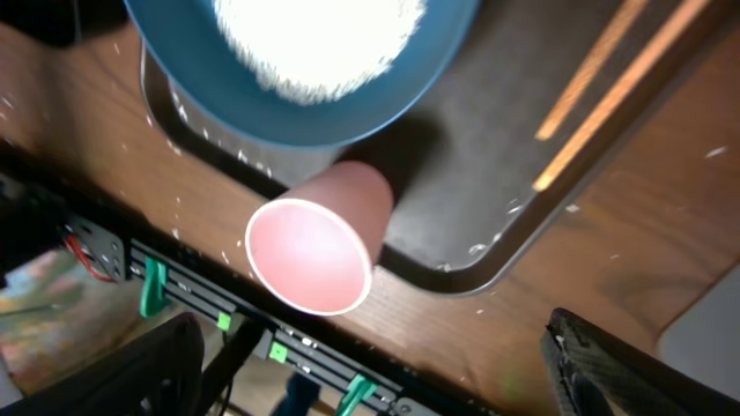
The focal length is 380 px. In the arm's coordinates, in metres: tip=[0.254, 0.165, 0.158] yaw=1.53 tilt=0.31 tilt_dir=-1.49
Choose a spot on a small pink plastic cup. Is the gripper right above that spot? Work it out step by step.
Small pink plastic cup: pixel (315, 230)
Where the gripper would land: (448, 147)
Gap right in the image ≈ -0.064 m
Gap up in the image ≈ -0.035 m
Image right, in the arm's axes = (cos(yaw), sin(yaw)) = (cos(1.53), sin(1.53)) = (0.041, 0.999)
Image up, in the arm's axes = (-sin(yaw), cos(yaw)) = (-0.999, 0.041)
Move = gap right × image right + gap up × image up = -0.064 × (0.041, 0.999) + (-0.035) × (-0.999, 0.041) = (0.032, -0.065) m
New position = tip + move = (0.254, 0.165) + (0.032, -0.065) = (0.286, 0.100) m
Distance to move = √(0.032² + (-0.065)²) = 0.072 m
Lined up (within 0.02 m)? 0.072 ≥ 0.02, so no
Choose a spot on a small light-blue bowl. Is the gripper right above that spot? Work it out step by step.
Small light-blue bowl: pixel (176, 22)
Where the gripper would land: (448, 147)
Gap right in the image ≈ -0.174 m
Gap up in the image ≈ 0.072 m
Image right, in the arm's axes = (cos(yaw), sin(yaw)) = (cos(1.53), sin(1.53)) = (0.041, 0.999)
Image up, in the arm's axes = (-sin(yaw), cos(yaw)) = (-0.999, 0.041)
Move = gap right × image right + gap up × image up = -0.174 × (0.041, 0.999) + 0.072 × (-0.999, 0.041) = (-0.079, -0.171) m
New position = tip + move = (0.254, 0.165) + (-0.079, -0.171) = (0.175, -0.006) m
Distance to move = √((-0.079)² + (-0.171)²) = 0.188 m
Lined up (within 0.02 m)? 0.188 ≥ 0.02, so no
